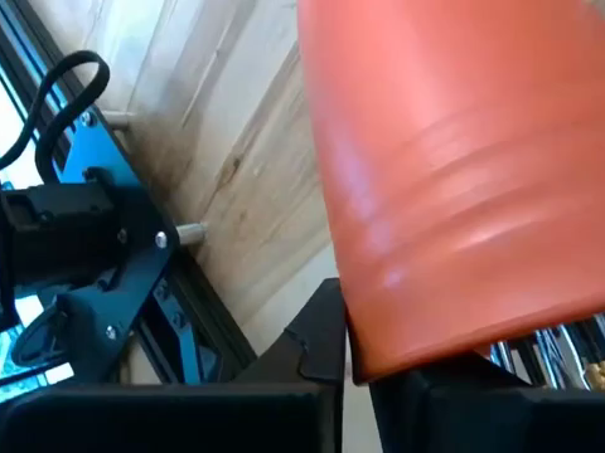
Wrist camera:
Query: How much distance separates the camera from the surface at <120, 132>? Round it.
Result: 29 cm
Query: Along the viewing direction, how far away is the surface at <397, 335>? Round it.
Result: 7 cm
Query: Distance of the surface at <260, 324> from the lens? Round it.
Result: 24 cm
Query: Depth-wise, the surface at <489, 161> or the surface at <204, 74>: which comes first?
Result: the surface at <489, 161>
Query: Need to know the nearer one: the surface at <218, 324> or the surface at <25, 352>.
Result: the surface at <218, 324>
